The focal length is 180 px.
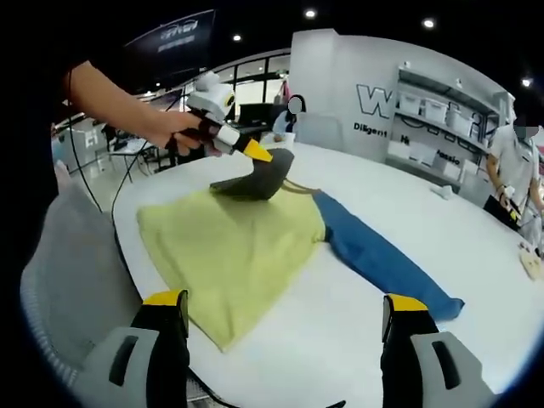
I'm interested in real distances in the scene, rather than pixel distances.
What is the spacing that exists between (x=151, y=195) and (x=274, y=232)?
0.393 metres

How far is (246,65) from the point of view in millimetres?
3189

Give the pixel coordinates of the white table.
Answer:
[475, 256]

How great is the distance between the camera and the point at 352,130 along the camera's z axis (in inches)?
92.91

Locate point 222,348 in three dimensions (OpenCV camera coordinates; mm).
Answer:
(-64, 145, 144)

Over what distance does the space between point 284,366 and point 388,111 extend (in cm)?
283.8

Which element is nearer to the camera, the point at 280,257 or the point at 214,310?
the point at 214,310

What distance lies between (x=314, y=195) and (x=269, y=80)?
3908 millimetres

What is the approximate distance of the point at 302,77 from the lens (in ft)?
7.248

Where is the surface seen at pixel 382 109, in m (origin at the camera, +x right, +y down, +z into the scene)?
(1.430, -1.481, 1.972)

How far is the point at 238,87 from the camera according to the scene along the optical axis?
3591 mm

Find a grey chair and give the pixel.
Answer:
(68, 280)

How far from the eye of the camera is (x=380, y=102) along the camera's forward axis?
1.940 meters

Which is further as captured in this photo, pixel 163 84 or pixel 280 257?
pixel 163 84

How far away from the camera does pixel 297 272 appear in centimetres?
25.1

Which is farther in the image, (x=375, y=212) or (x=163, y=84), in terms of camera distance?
(x=163, y=84)

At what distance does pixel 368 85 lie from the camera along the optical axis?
6.263ft

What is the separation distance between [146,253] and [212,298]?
0.544ft

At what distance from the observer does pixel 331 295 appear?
21.8 cm
